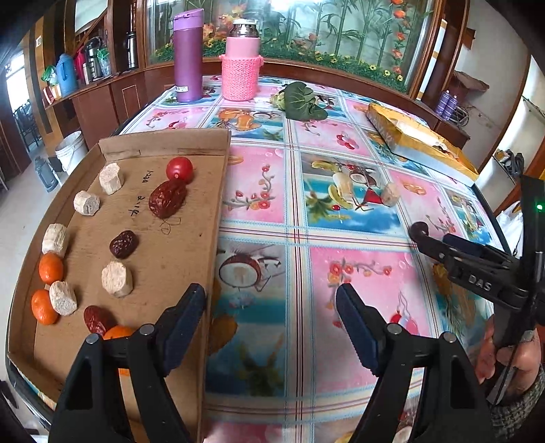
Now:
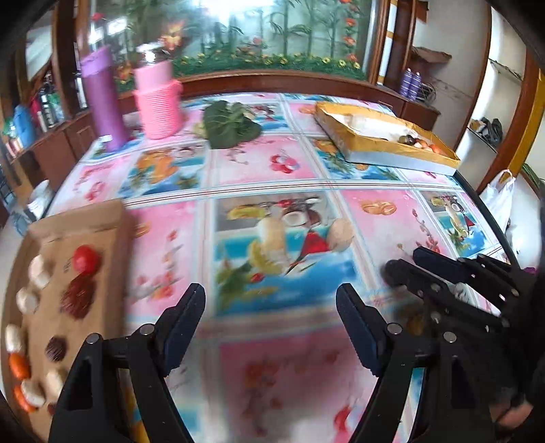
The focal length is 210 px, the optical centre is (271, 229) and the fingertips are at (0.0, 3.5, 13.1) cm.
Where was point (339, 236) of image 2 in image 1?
[392, 193]
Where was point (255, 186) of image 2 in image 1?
[328, 150]
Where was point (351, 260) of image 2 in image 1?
[396, 214]
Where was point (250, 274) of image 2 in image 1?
[330, 204]
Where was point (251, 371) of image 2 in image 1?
[334, 268]
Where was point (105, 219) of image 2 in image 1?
[204, 144]
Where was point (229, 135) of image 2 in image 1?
[304, 111]
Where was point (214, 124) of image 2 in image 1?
[294, 99]
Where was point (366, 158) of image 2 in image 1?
[406, 153]
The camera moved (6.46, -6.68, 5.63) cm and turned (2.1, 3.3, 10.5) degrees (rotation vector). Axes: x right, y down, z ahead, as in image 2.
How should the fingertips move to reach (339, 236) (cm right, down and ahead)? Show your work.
Same point in image 1: (392, 193)
Lens distortion: too large to triangulate
Estimated depth ≈ 17.4 cm
Right of the camera ≈ 5.9 cm
Down from the camera ≈ 0.6 cm
From the fingertips = (right, down, depth) − fingertips = (5.9, 0.6, 17.4) − (0.0, 3.5, 13.1) = (5.9, -2.9, 4.3) cm
Between the fingers? no
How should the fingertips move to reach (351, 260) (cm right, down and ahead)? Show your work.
Same point in image 1: (396, 214)
Lens distortion: too large to triangulate
Estimated depth ≈ 18.3 cm
Right of the camera ≈ 7.3 cm
Down from the camera ≈ 2.9 cm
From the fingertips = (right, down, depth) − fingertips = (7.3, 2.9, 18.3) − (0.0, 3.5, 13.1) = (7.3, -0.6, 5.2) cm
Between the fingers? no
